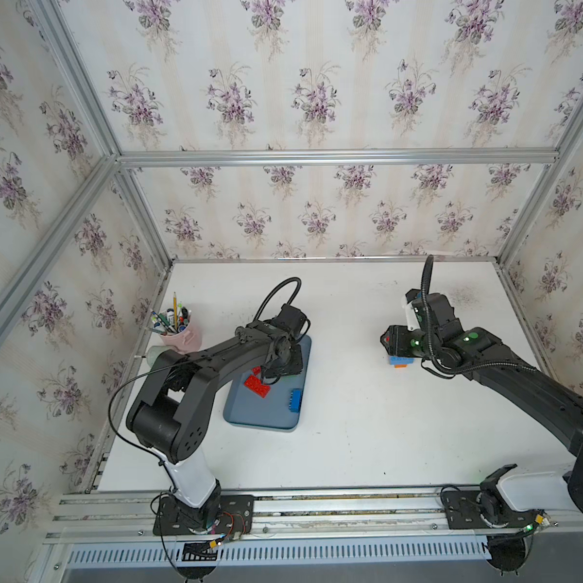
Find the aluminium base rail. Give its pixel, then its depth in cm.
(387, 531), 73.4 cm
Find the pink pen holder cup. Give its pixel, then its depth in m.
(179, 339), 0.927 m
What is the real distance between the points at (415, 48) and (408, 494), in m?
1.006
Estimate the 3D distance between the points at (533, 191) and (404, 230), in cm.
39.2
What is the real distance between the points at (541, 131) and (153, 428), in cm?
110.8
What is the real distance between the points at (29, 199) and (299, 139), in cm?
62.7
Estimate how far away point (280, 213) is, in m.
1.138
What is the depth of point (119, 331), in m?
1.006
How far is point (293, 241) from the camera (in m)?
1.227
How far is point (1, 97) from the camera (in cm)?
64.3
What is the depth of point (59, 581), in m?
0.684
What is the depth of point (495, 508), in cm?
65.5
